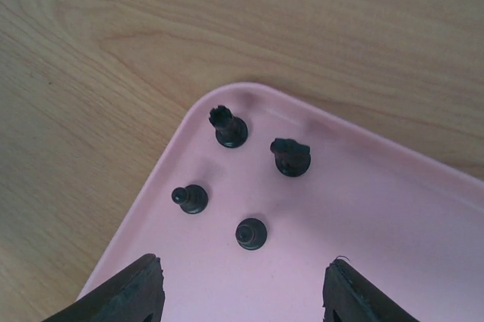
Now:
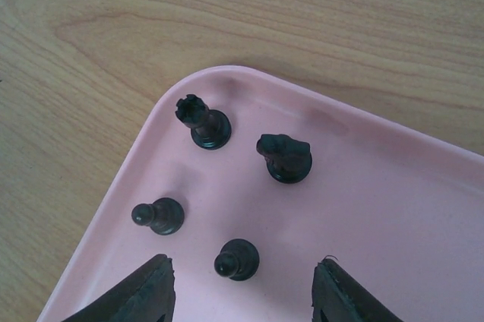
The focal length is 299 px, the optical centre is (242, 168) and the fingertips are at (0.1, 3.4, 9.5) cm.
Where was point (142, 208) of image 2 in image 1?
[179, 190]
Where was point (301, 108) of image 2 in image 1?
[303, 118]
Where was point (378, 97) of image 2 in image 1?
[362, 112]
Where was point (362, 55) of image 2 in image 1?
[352, 79]
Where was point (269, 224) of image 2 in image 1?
[276, 208]
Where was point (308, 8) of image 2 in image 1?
[312, 39]
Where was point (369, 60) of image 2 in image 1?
[358, 83]
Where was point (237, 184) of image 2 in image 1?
[251, 176]
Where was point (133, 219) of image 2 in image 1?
[172, 198]
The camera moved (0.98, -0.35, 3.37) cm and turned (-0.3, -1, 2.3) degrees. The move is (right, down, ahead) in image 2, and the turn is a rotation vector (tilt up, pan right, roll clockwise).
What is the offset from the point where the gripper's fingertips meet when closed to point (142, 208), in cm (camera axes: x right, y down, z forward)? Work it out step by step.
In image 1: (179, 190)
Lens distortion: small
Without the rotation = (179, 190) rotated by (0.3, 1, -2.3) degrees = (185, 191)
Shift in x = 185 - 142 = 43 px
Pixels from centre = 185 - 242 = -57 px
Depth = (focal length · move right - pixels from centre · move ahead) / shift = (299 · 0.98 - (-57) · 3.37) / 43 = (293.02 - (-192.09)) / 43 = 485.11 / 43 = 11.3 cm
Right of the camera = (x - centre x) · depth / focal length = (142 - 242) · 11.3 / 299 = -3.8 cm
Down from the camera = (y - centre y) · depth / focal length = (208 - 168) · 11.3 / 299 = 1.5 cm
From the fingertips = (right, down, depth) - fingertips = (-3.8, 1.5, 11.3) - (0.1, 3.4, 9.5) = (-3.9, -1.9, 1.8) cm
Would closing now pinch that exact spot? no
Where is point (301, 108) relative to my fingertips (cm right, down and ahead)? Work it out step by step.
In image 1: (303, 118)
Lens distortion: small
Without the rotation = (303, 118) rotated by (0.3, 1, -2.3) degrees = (306, 114)
Shift in y = 114 - 108 = 6 px, too small to triangulate
Depth ≈ 11.9 cm
Right of the camera = (x - centre x) · depth / focal length = (301 - 242) · 11.9 / 299 = 2.3 cm
Down from the camera = (y - centre y) · depth / focal length = (108 - 168) · 11.9 / 299 = -2.4 cm
From the fingertips = (right, down, depth) - fingertips = (2.3, -2.4, 11.9) - (0.1, 3.4, 9.5) = (2.2, -5.8, 2.4) cm
Would closing now pinch that exact spot? no
